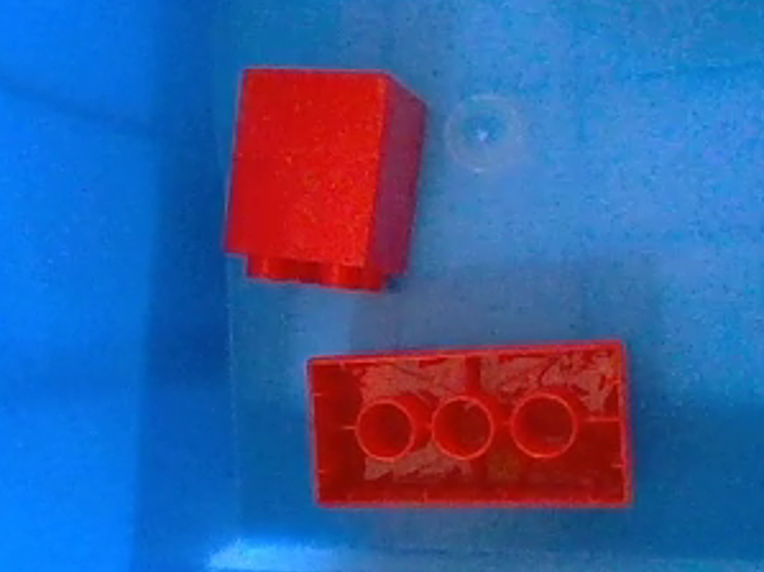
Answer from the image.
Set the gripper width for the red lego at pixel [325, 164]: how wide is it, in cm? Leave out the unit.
4.0

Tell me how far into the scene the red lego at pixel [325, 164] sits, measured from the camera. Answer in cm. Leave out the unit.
20.4

